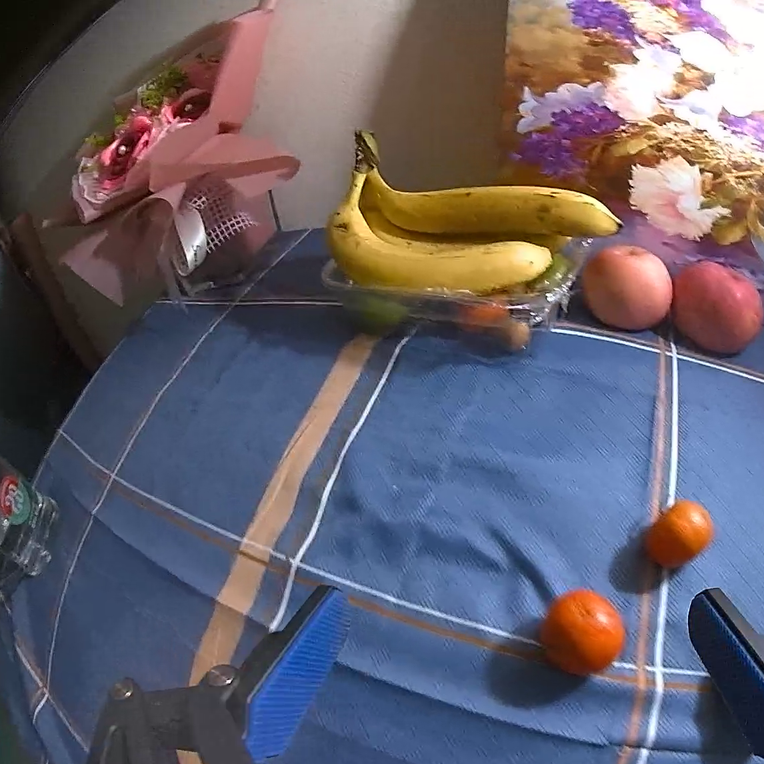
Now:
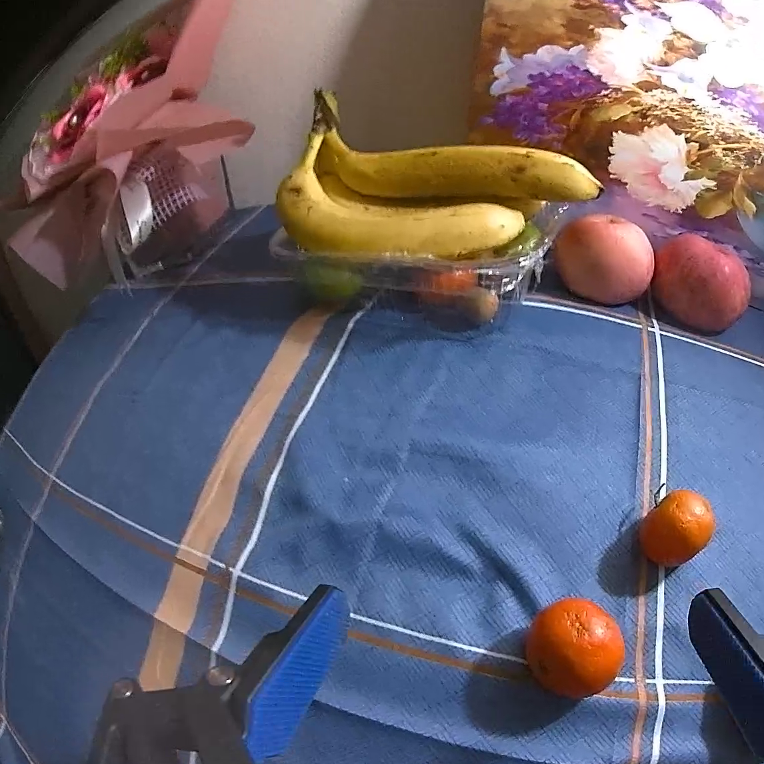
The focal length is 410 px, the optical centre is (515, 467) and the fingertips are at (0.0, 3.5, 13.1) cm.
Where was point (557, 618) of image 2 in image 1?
[566, 605]
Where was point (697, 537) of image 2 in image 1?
[694, 542]
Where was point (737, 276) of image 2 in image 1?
[749, 301]
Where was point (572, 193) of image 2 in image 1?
[593, 230]
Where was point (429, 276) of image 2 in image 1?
[466, 309]
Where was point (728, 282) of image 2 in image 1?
[740, 307]
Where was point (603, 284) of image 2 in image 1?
[624, 312]
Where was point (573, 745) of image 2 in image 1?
[578, 720]
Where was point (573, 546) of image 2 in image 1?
[587, 547]
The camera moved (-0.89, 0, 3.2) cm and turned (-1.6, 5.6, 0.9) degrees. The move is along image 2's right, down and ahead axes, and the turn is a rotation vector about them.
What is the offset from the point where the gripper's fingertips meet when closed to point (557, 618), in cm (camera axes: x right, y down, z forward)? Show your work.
In image 1: (566, 605)
Lens distortion: small
Without the rotation = (566, 605) rotated by (1.6, -5.6, -0.9) degrees = (527, 591)
Parallax in x = 527 − 557 = -30 px
Pixels from centre = 527 − 515 = 12 px
Depth = (focal length × move right − pixels from centre × move ahead) / parallax = (410 × (-0.89) − 12 × 3.2) / (-30) = (-364.9 − 38.4) / (-30) = -403.3 / (-30) = 13.4 cm
Right of the camera ≈ 1.4 cm
Down from the camera ≈ 5.2 cm
Offset = (right, down, depth) − fingertips = (1.4, 5.2, 13.4) − (0.0, 3.5, 13.1) = (1.4, 1.7, 0.3) cm
Between the fingers? maybe
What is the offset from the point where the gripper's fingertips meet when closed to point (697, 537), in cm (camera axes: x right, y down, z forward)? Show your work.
In image 1: (694, 542)
Lens distortion: significant, but it mostly cancels in the depth
Without the rotation = (694, 542) rotated by (1.6, -5.6, -0.9) degrees = (648, 525)
Parallax in x = 648 − 697 = -49 px
Pixels from centre = 648 − 515 = 133 px
Depth = (focal length × move right − pixels from centre × move ahead) / parallax = (410 × (-0.89) − 133 × 3.2) / (-49) = (-364.9 − 425.6) / (-49) = -790.5 / (-49) = 16.1 cm
Right of the camera ≈ 7.8 cm
Down from the camera ≈ 3.0 cm
Offset = (right, down, depth) − fingertips = (7.8, 3.0, 16.1) − (0.0, 3.5, 13.1) = (7.8, -0.5, 3.0) cm
Between the fingers? no
